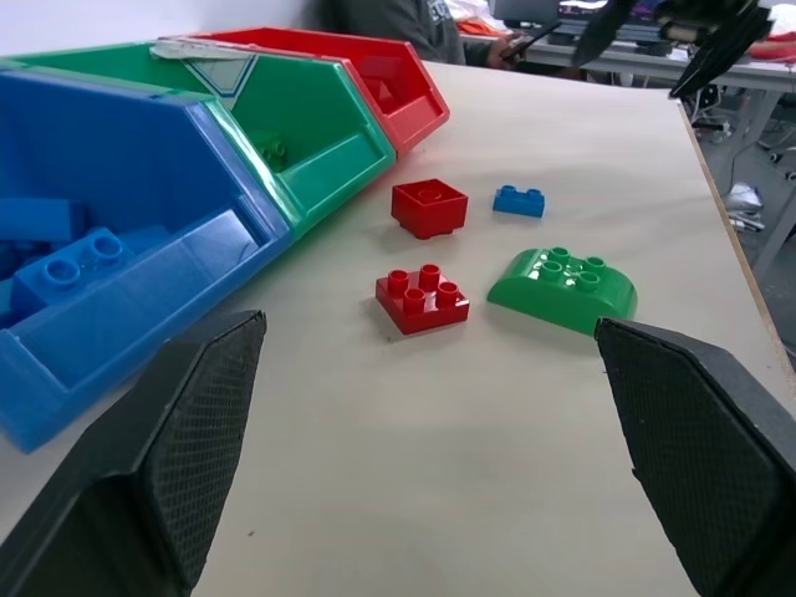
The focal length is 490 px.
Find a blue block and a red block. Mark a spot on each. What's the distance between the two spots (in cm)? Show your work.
Blue block: at (510, 202), depth ≈ 31.1 cm
Red block: at (421, 299), depth ≈ 20.0 cm
Difference across the image ≈ 8.8 cm
Depth difference = 31.1 - 20.0 = 11.1 cm
Distance = sqrt(difference across the image^2 + depth difference^2) = sqrt(8.8^2 + 11.1^2) = 14.2 cm
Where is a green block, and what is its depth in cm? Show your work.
Position in the image: (567, 291)
Edge pixels: (508, 268), (635, 310)
Apparent size = sqrt((635 - 508)^2 + (310 - 268)^2) = 134 px
Real size ≈ 5.7 cm
Distance from the camera = focal length * real size / apparent size = 490 * 5.7 / 134 = 20.8 cm
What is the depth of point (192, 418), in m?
0.07
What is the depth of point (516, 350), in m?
0.20
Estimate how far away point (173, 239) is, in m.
0.17
